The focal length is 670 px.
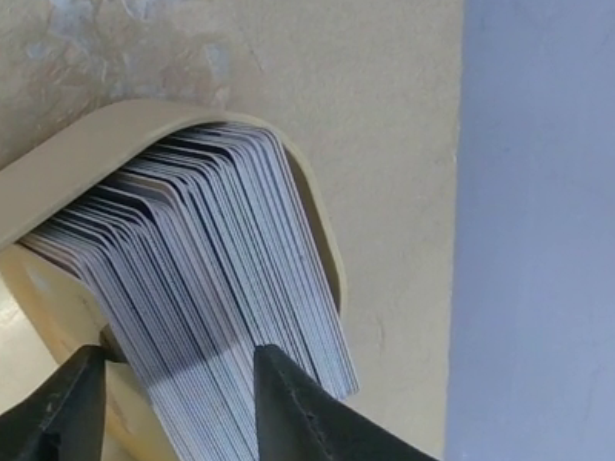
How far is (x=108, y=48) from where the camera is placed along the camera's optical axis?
0.177 metres

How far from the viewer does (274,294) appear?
0.524 ft

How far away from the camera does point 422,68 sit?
263 mm

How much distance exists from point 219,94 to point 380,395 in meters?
0.166

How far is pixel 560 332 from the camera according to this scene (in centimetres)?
33.9

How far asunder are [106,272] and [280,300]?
0.154 ft

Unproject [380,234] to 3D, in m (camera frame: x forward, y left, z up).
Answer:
(0.274, -0.027, -0.002)

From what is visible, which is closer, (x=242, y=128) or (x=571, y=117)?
(x=242, y=128)

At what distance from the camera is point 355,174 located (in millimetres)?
255

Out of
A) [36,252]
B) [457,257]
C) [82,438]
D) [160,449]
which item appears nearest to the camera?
[82,438]

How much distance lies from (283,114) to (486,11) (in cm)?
11.7

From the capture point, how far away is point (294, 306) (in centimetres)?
16.5

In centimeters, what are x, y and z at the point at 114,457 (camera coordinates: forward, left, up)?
(19.5, 5.9, -7.0)

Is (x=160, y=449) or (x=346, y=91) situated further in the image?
(x=346, y=91)

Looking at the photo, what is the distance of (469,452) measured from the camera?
1.256ft

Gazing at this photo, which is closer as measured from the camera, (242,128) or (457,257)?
(242,128)

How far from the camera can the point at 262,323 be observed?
0.160 metres

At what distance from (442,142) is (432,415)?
0.142 meters

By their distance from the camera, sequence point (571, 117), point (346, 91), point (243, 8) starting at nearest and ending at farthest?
point (243, 8) < point (346, 91) < point (571, 117)

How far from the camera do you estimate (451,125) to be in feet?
0.922

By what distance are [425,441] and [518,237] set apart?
0.364 ft

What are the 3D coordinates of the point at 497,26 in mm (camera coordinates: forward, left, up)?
(295, -74, 82)

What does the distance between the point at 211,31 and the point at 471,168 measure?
16.3 cm
